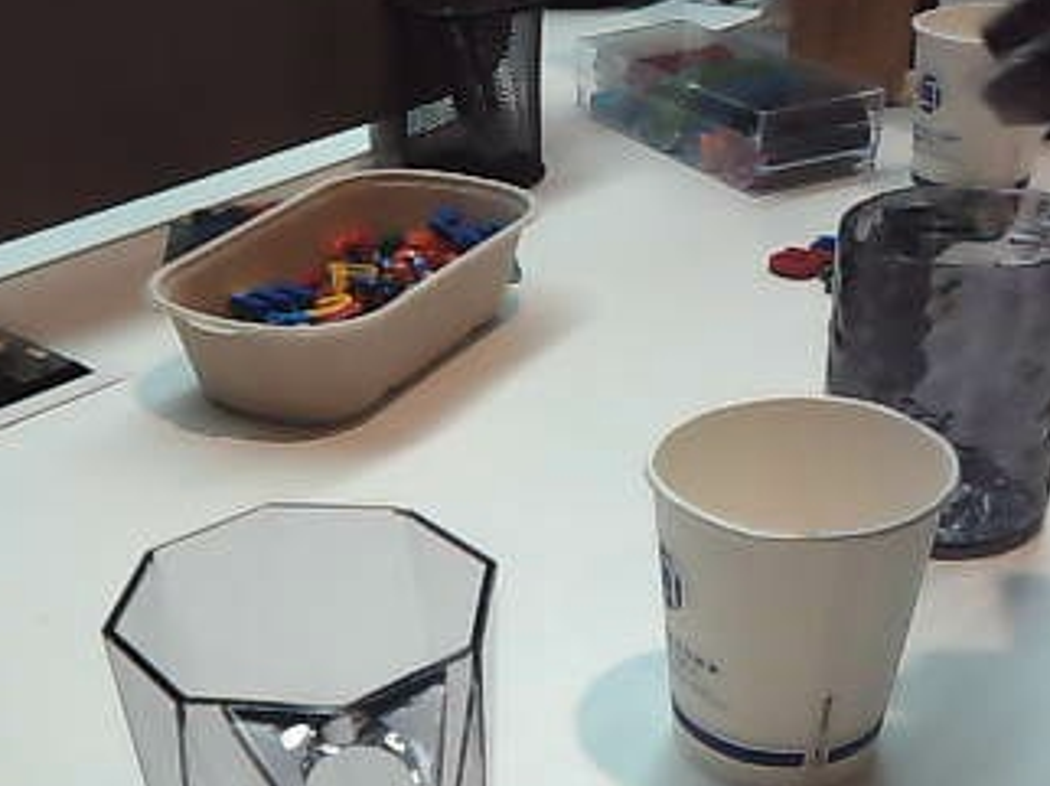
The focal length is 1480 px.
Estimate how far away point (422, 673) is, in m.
0.270
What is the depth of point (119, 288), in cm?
74.0
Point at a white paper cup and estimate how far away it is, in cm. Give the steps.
Location: (794, 507)
Opposite edges: (712, 766), (825, 398)
Size in pixels = sqrt((825 - 712)**2 + (766 - 398)**2) = 385 px
True size ~ 10.1 cm
Depth = focal length * true size / size in pixels = 1480 * 10.1 / 385 = 38.8 cm
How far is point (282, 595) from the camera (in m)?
0.331
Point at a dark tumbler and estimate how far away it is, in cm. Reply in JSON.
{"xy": [970, 288], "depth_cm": 42.5}
